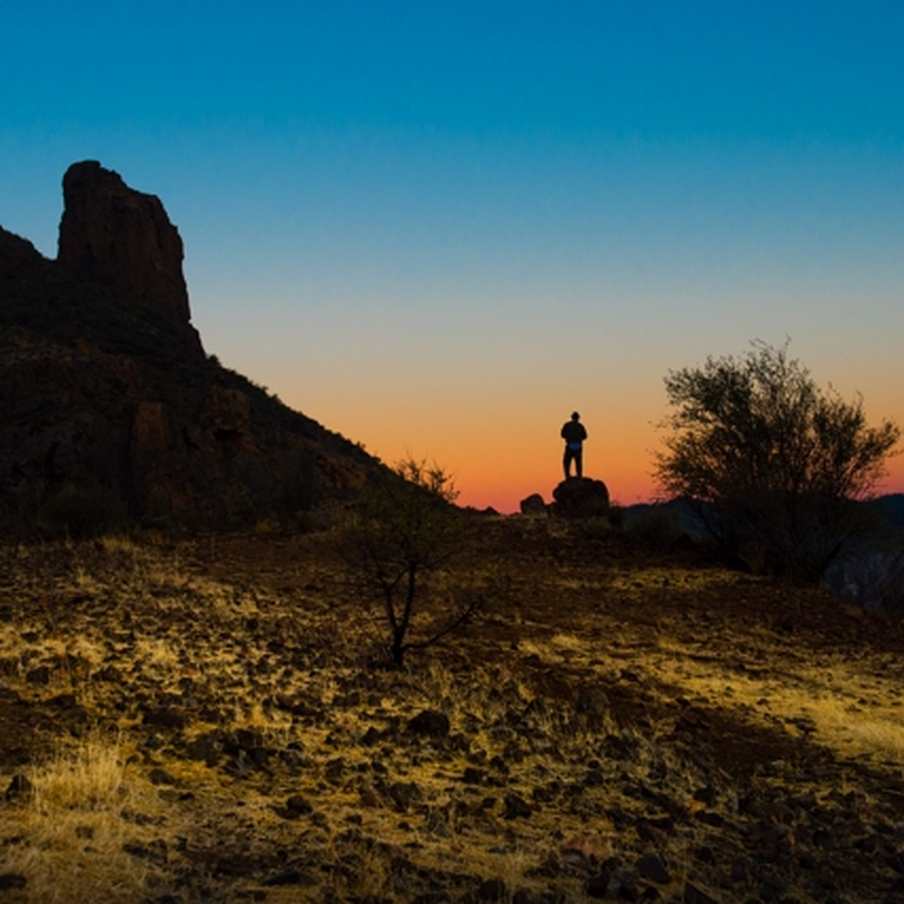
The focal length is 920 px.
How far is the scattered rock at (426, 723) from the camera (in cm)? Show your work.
Endpoints: (408, 721), (450, 727)
Actual size ≈ 35.2 cm
Apparent size = √((450 − 408)² + (727 − 721)²) = 42 px
Depth = focal length × actual size ÷ apparent size = 920 × 35.2 ÷ 42 = 771.0 cm
